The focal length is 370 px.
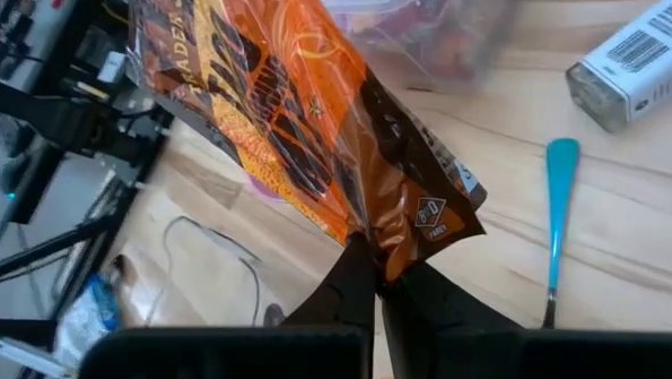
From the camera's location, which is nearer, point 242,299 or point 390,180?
point 390,180

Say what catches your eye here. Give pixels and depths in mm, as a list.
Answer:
- orange bag (403,243): 88 mm
- teal-handled spoon (558,200): 253 mm
- white bottle (644,53): 216 mm

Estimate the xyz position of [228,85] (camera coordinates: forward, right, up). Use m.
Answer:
(0.117, -0.034, 0.033)

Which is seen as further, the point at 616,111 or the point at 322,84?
the point at 616,111

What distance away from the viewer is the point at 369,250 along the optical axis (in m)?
0.09

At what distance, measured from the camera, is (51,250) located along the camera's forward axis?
24.67 inches

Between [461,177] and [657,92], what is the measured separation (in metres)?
0.22

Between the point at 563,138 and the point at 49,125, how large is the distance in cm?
67.4

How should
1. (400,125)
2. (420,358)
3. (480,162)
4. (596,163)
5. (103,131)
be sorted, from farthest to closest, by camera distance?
(103,131)
(480,162)
(596,163)
(400,125)
(420,358)

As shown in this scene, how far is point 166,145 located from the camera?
26.43 inches

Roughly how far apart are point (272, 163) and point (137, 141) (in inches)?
25.76

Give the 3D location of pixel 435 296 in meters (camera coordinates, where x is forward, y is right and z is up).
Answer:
(0.069, 0.019, -0.020)

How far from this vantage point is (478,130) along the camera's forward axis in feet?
1.02

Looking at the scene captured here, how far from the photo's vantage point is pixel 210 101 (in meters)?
0.12

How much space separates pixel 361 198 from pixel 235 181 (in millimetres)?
443

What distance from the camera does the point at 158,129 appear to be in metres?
0.66

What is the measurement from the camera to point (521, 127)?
0.29 meters

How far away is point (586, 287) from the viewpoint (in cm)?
23.3
